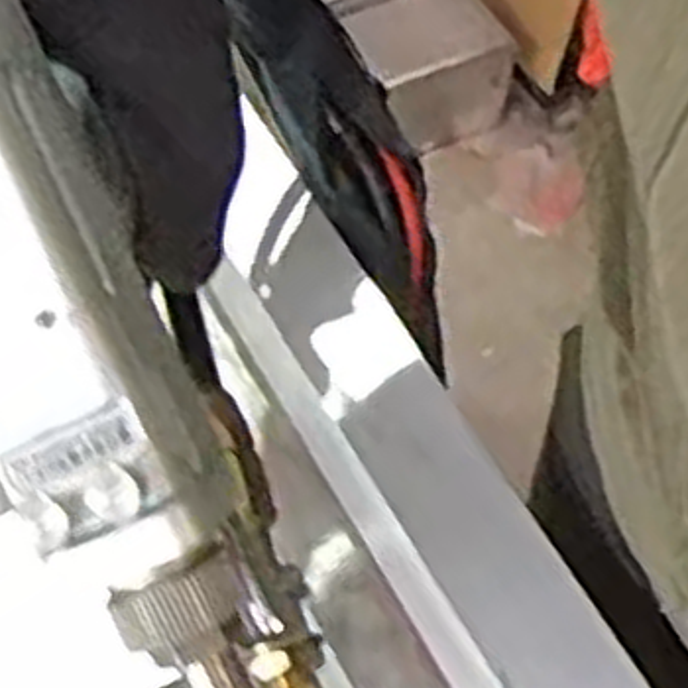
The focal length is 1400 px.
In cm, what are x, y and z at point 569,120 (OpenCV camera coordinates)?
(27.8, -27.5, 179.7)

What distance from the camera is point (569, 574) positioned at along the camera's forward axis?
0.588 meters

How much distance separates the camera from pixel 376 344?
604 millimetres

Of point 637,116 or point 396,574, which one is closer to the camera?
point 637,116

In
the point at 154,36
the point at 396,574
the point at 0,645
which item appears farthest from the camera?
the point at 0,645

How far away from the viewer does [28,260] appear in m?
0.243

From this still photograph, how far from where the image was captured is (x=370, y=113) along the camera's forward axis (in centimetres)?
61.6

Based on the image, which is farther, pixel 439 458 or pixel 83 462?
pixel 439 458

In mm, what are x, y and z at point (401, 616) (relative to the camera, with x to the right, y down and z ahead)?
(25, 114, 583)

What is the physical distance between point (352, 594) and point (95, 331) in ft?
1.191

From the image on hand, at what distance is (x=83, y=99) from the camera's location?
285 mm

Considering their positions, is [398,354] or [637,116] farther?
[398,354]

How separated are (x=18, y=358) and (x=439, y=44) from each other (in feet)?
5.244

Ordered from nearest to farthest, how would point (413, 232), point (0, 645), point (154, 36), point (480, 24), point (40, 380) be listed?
point (40, 380) → point (154, 36) → point (413, 232) → point (0, 645) → point (480, 24)

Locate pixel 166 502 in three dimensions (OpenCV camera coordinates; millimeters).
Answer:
(-32, 28, 246)

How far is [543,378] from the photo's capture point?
1587mm

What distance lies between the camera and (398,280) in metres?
0.643

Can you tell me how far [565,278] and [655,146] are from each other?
4.799ft

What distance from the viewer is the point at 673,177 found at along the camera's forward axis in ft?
0.835

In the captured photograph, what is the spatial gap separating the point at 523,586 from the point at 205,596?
1.138 feet

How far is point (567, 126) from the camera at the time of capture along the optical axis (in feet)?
5.976

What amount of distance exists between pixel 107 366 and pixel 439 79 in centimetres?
158.8

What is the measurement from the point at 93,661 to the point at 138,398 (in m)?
0.570
